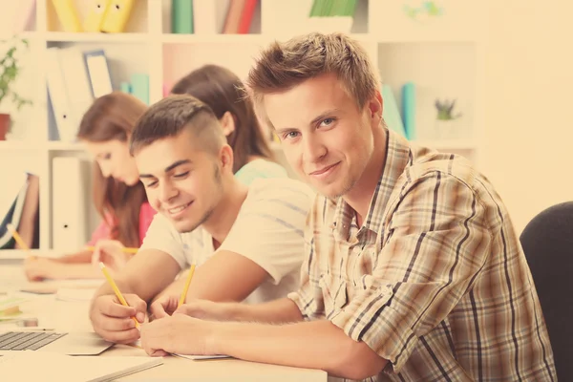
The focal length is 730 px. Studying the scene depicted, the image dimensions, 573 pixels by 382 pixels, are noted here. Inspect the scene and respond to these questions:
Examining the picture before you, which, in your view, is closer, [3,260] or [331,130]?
[331,130]

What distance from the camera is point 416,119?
327cm

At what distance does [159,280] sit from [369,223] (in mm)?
791

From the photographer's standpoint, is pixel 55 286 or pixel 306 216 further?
pixel 55 286

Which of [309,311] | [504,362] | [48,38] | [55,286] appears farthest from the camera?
[48,38]

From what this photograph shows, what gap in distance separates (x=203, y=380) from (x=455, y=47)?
2591 mm

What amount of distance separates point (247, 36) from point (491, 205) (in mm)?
2176

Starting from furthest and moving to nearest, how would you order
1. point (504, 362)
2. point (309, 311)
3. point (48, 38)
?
1. point (48, 38)
2. point (309, 311)
3. point (504, 362)

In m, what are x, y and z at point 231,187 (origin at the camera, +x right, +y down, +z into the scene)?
(-0.14, -0.01, 1.87)

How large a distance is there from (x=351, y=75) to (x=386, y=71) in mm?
2057

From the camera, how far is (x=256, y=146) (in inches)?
99.9

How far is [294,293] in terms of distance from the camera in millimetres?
1588

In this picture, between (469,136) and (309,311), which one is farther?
(469,136)

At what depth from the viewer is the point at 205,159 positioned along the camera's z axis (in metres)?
1.82

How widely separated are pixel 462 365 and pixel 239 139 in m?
1.45

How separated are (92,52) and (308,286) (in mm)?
2061

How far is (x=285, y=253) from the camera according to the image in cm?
169

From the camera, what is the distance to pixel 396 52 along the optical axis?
3.29m

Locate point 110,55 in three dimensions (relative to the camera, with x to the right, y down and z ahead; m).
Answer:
(-0.80, -0.62, 3.34)

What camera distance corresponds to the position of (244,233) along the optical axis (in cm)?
166

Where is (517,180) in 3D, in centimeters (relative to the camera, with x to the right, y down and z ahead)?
(105, -5, 333)

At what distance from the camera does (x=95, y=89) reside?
3.19 metres

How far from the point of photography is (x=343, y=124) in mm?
1267
